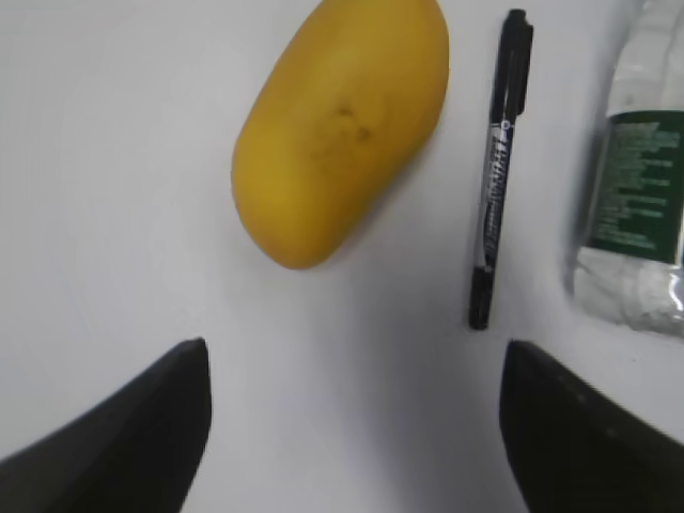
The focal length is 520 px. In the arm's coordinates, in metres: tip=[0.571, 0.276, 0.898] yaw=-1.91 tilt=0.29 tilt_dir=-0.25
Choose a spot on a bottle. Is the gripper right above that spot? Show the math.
Bottle: pixel (631, 259)
Spot straight below the gripper: (356, 287)
Gap right in the picture ≈ 0.099 m
Gap up in the picture ≈ 0.019 m
Picture right, in the arm's axes = (cos(yaw), sin(yaw)) = (cos(-1.91), sin(-1.91)) = (-0.333, -0.943)
Picture up, in the arm's axes = (-sin(yaw), cos(yaw)) = (0.943, -0.333)
Move = gap right * picture right + gap up * picture up = 0.099 * (-0.333, -0.943) + 0.019 * (0.943, -0.333) = (-0.015, -0.100) m
Target = tip + move = (0.571, 0.276) + (-0.015, -0.100) = (0.556, 0.176) m
Distance to move = sqrt((-0.015)^2 + (-0.100)^2) = 0.101 m
Lined up (within 0.02 m)? 0.101 >= 0.02, so no
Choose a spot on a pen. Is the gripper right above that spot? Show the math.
Pen: pixel (518, 32)
Spot straight below the gripper: (356, 287)
Gap right in the picture ≈ 0.068 m
Gap up in the picture ≈ 0.111 m
Picture right, in the arm's axes = (cos(yaw), sin(yaw)) = (cos(-1.91), sin(-1.91)) = (-0.333, -0.943)
Picture up, in the arm's axes = (-sin(yaw), cos(yaw)) = (0.943, -0.333)
Move = gap right * picture right + gap up * picture up = 0.068 * (-0.333, -0.943) + 0.111 * (0.943, -0.333) = (0.082, -0.101) m
Target = tip + move = (0.571, 0.276) + (0.082, -0.101) = (0.653, 0.175) m
Distance to move = sqrt(0.082^2 + (-0.101)^2) = 0.130 m
Lined up (within 0.02 m)? 0.130 >= 0.02, so no
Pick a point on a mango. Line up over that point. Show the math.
Mango: pixel (350, 102)
Spot straight below the gripper: (356, 287)
Gap right in the picture ≈ -0.002 m
Gap up in the picture ≈ 0.074 m
Picture right, in the arm's axes = (cos(yaw), sin(yaw)) = (cos(-1.91), sin(-1.91)) = (-0.333, -0.943)
Picture up, in the arm's axes = (-sin(yaw), cos(yaw)) = (0.943, -0.333)
Move = gap right * picture right + gap up * picture up = -0.002 * (-0.333, -0.943) + 0.074 * (0.943, -0.333) = (0.070, -0.023) m
Target = tip + move = (0.571, 0.276) + (0.070, -0.023) = (0.641, 0.253) m
Distance to move = sqrt(0.070^2 + (-0.023)^2) = 0.074 m
Lined up to begin with (within 0.02 m)? 0.074 >= 0.02, so no
